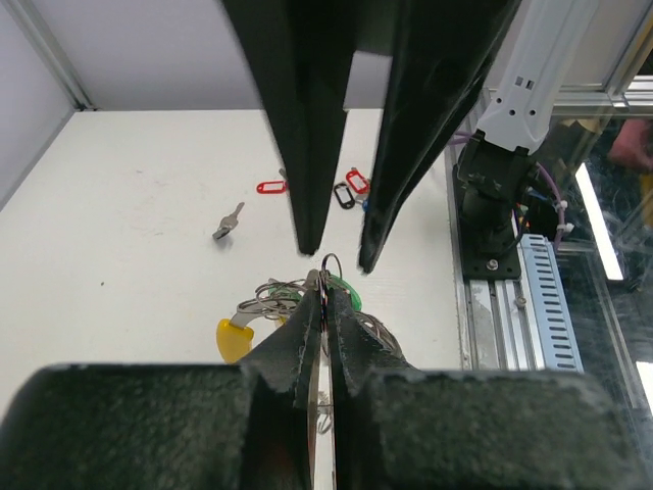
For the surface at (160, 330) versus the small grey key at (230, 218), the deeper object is the small grey key at (230, 218).
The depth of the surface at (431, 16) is 7.9 centimetres.
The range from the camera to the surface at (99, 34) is 71.3 centimetres.
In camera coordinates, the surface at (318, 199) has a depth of 13.7 centimetres.
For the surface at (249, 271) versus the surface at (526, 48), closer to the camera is the surface at (526, 48).
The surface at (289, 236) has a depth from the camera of 55.9 centimetres.
